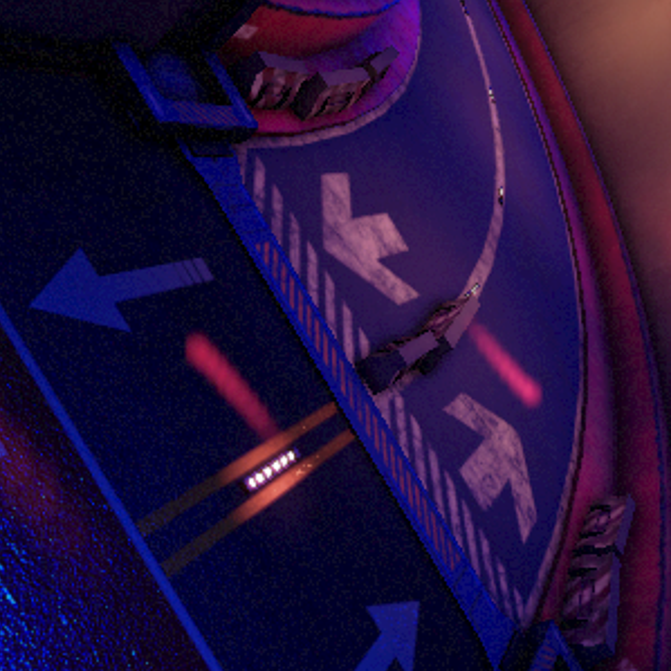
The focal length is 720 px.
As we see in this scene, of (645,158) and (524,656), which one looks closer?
(524,656)

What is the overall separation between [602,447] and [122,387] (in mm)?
14675

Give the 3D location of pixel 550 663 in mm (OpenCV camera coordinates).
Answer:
(3487, 5283, 11037)

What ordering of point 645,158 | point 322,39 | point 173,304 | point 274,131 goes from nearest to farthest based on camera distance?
point 173,304, point 274,131, point 322,39, point 645,158

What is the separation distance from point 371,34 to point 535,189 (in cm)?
1018

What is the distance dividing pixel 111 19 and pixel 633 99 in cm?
3034

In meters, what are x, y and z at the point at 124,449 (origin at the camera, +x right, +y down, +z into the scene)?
(-2.19, 1.23, 7.71)

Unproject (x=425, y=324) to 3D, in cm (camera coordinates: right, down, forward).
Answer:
(187, -20, 1453)

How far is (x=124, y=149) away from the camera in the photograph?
33.5 feet

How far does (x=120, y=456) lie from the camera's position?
7624mm

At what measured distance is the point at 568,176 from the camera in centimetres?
3375

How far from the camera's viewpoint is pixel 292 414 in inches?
396

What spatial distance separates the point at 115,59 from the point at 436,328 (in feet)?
23.2

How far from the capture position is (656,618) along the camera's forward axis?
42.3 feet

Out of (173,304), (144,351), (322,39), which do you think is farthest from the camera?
(322,39)

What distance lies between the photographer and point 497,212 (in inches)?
880

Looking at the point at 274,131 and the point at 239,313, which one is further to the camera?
the point at 274,131

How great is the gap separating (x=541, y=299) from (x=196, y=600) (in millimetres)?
16620

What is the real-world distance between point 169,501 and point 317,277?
219 inches

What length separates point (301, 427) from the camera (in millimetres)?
10060

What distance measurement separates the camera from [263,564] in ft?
27.2

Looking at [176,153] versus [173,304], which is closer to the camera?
[173,304]

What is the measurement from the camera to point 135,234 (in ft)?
31.2
